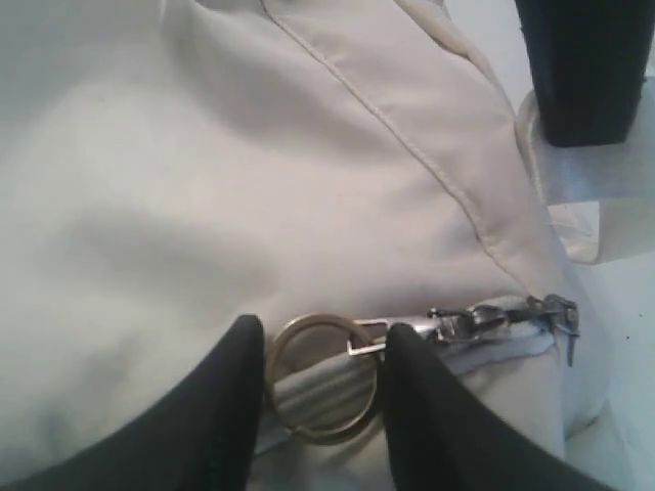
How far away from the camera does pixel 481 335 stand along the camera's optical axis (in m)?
0.126

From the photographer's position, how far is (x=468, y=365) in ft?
0.411

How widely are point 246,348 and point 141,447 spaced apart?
3.3 centimetres

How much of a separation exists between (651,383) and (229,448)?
0.361m

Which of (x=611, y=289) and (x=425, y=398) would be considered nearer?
(x=425, y=398)

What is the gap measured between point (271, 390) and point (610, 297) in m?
0.330

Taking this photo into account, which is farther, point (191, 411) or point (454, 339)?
point (454, 339)

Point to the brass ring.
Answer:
(325, 435)

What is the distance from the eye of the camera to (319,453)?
11.5 centimetres

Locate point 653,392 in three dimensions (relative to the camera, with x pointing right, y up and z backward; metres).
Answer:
(0.219, -0.112, -0.340)

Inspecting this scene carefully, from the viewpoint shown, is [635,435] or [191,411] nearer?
[191,411]

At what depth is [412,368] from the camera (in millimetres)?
94

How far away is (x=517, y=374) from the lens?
12.7 cm

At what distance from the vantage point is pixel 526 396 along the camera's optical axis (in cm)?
12.5

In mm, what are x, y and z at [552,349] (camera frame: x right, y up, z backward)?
(60, -33, -134)

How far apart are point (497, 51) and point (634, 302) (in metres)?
0.224

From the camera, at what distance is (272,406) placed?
0.111 m

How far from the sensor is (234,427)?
8.3 centimetres
